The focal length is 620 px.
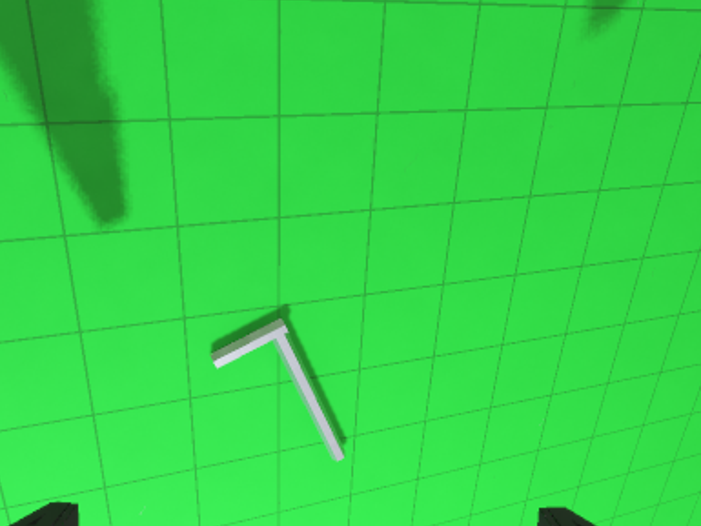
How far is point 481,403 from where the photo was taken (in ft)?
0.847

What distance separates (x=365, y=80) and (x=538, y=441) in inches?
7.27

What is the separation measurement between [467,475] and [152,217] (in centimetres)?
18.1

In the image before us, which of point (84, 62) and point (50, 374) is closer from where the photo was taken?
point (84, 62)

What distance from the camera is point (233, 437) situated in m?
0.218

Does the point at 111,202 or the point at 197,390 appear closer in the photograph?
the point at 111,202

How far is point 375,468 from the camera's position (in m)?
0.251

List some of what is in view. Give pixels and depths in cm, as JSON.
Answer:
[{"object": "hex key", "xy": [295, 374], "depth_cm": 21.1}]

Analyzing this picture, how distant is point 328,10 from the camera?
0.172m

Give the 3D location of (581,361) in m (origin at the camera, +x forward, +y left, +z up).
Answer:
(0.270, -0.100, -0.043)

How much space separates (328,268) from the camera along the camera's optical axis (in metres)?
0.205

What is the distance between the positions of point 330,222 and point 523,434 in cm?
14.4

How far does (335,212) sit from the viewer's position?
7.78 inches

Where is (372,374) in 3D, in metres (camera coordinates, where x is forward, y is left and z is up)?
(0.230, -0.008, -0.041)

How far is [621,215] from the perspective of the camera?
0.244 m

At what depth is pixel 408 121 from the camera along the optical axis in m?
0.195

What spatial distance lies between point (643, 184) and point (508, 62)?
0.269ft

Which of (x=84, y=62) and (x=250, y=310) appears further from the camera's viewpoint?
(x=250, y=310)
